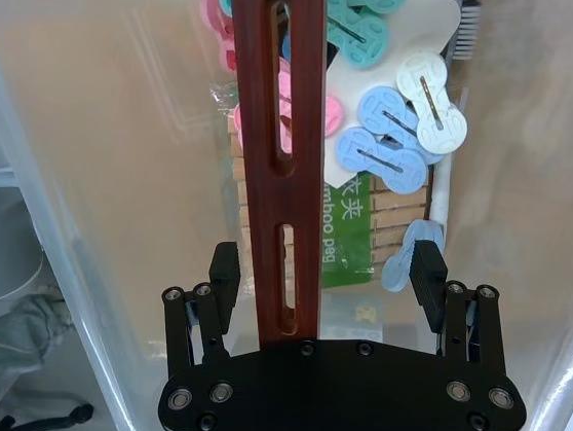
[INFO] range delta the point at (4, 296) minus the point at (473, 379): 11 inches
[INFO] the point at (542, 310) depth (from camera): 12 inches
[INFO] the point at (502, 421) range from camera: 4 inches
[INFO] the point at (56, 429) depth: 54 inches
